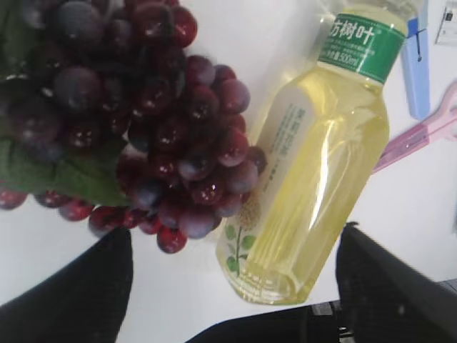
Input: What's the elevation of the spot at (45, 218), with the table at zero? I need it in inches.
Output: 0.0 inches.
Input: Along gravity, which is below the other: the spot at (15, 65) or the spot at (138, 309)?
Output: The spot at (138, 309).
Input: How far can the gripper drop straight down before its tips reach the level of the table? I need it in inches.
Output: 4.7 inches.
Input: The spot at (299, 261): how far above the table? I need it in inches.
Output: 2.3 inches.
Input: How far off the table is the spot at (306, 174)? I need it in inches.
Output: 2.2 inches.
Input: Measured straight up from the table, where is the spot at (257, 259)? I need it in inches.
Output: 2.1 inches.
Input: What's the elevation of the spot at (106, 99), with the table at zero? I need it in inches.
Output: 2.3 inches.
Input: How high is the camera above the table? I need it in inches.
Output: 8.3 inches.
